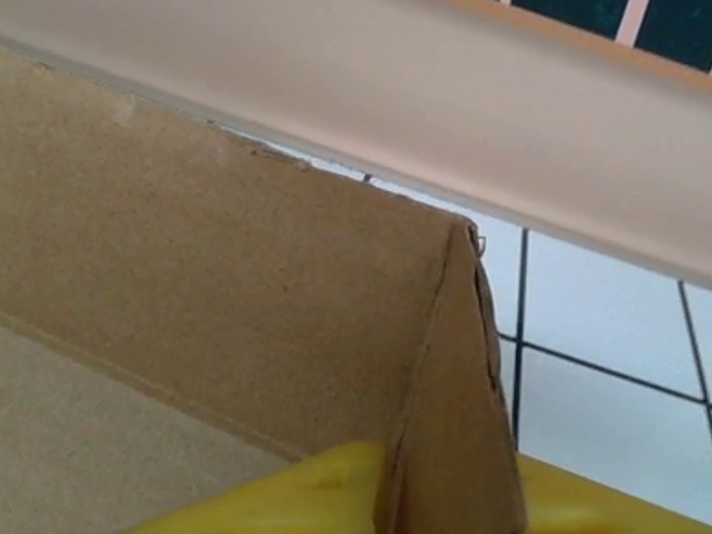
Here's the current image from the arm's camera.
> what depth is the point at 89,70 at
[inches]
18.7 in
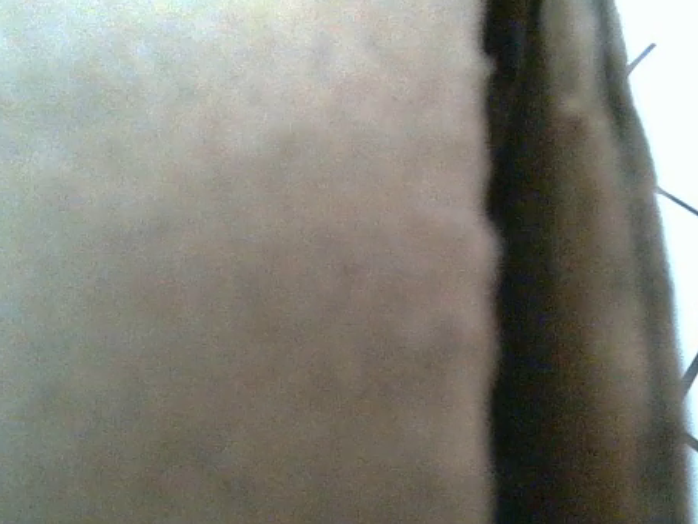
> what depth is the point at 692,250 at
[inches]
9.6 in
